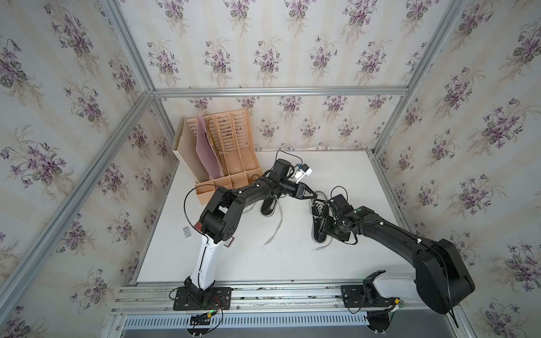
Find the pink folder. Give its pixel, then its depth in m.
(208, 155), 0.962 m
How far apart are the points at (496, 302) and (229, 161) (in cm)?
119.5
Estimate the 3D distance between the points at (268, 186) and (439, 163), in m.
0.712
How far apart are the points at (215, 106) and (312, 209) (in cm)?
70.4
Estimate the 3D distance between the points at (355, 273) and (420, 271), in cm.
42.1
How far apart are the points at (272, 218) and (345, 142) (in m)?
0.659
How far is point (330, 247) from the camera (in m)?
0.868
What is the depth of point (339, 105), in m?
1.062
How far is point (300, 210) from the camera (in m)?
0.974
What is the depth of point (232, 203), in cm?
55.8
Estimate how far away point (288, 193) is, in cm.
84.0
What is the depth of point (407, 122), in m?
1.016
